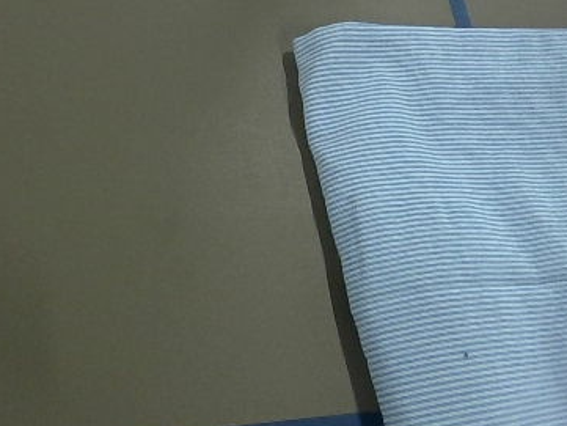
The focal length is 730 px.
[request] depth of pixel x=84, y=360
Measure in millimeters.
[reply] 268 millimeters.
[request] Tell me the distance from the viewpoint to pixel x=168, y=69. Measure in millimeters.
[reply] 322 millimeters.
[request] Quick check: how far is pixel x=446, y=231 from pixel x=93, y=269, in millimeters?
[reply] 154 millimeters.
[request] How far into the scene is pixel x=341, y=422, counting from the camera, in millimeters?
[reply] 296 millimeters.
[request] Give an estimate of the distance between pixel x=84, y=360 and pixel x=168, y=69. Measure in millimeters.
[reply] 132 millimeters.
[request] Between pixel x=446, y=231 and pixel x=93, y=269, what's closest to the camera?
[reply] Pixel x=93, y=269.
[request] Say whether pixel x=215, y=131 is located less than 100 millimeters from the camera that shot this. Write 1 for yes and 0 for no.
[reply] 0
